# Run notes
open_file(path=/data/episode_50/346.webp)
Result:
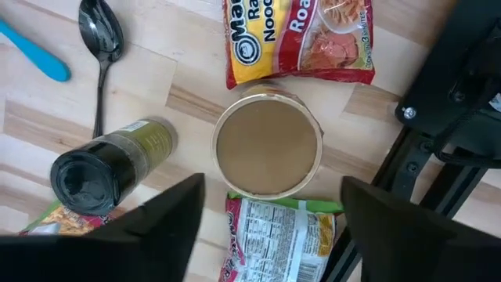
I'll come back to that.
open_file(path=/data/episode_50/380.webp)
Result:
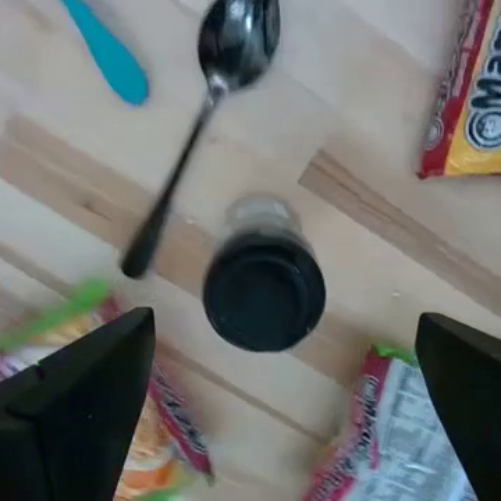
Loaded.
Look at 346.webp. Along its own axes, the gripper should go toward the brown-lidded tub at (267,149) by 0.1 centimeters to the left and 0.5 centimeters up.
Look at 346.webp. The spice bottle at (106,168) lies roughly 10.3 centimeters from the fingertips.
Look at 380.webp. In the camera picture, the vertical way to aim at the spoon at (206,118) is up.
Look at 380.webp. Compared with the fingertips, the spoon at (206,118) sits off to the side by 3.3 centimeters to the left.
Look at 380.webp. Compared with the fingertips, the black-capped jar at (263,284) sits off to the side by 0.5 centimeters to the left.
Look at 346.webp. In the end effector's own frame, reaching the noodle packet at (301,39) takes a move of 2.5 centimeters to the right, 6.1 centimeters up and 9.8 centimeters forward.
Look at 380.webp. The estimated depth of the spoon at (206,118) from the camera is 24.5 centimeters.
